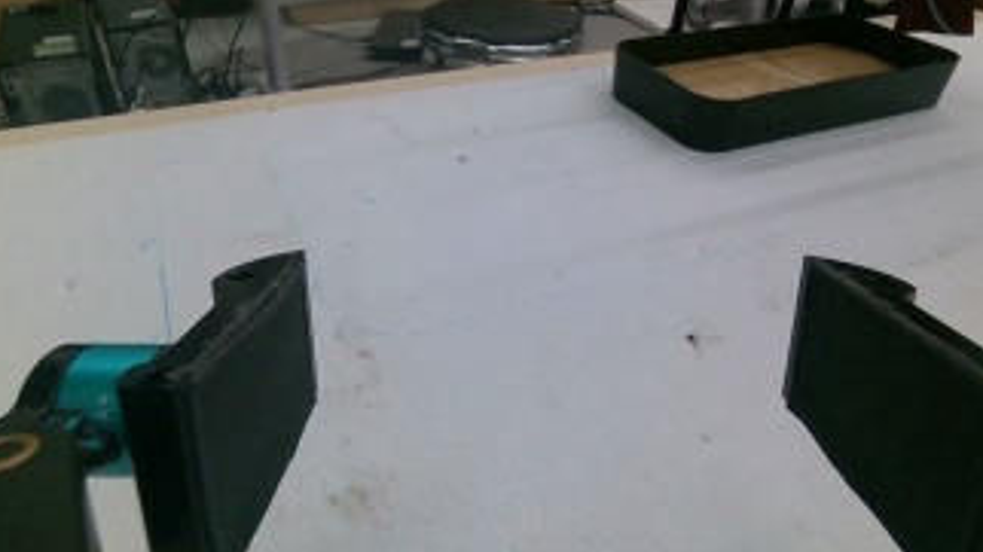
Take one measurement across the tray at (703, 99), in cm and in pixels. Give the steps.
Physical size ~ 20.8 cm
Edge pixels: (622, 102), (958, 59)
Size in pixels = sqrt((958 - 622)**2 + (102 - 59)**2) = 339 px
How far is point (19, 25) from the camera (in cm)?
137.4
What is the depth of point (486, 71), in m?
0.445
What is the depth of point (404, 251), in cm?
27.8
